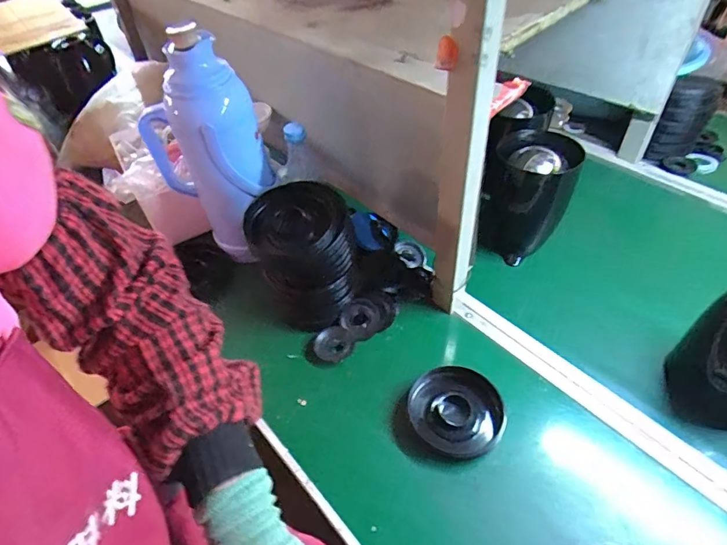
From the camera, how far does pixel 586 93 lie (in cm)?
89.4

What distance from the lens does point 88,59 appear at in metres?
1.248

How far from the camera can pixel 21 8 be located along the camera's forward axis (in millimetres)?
1190

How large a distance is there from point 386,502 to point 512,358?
26.1 cm

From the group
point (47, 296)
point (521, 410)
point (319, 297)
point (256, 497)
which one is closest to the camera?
point (47, 296)

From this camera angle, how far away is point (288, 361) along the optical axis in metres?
0.674

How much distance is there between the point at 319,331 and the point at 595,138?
2.446 feet

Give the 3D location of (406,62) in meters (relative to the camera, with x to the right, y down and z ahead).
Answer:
(0.056, -0.274, 0.587)

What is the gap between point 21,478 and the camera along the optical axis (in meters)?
0.205

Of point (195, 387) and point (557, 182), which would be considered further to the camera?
point (557, 182)

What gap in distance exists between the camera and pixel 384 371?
2.116 feet

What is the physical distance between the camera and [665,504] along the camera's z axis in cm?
50.0

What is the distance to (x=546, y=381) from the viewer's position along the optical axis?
61.0cm

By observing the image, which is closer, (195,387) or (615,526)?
(195,387)

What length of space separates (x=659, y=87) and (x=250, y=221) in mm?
753

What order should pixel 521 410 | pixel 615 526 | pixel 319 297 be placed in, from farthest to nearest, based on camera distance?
1. pixel 319 297
2. pixel 521 410
3. pixel 615 526

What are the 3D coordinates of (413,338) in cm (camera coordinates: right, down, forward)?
(7.5, 9.9, 67.1)

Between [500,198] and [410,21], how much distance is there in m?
0.324

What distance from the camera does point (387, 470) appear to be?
21.67 inches

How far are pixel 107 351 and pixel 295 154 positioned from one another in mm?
445

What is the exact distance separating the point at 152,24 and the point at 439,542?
4.540 ft

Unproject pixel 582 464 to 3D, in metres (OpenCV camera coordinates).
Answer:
(0.262, 0.229, 0.537)

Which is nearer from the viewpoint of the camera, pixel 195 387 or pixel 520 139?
pixel 195 387
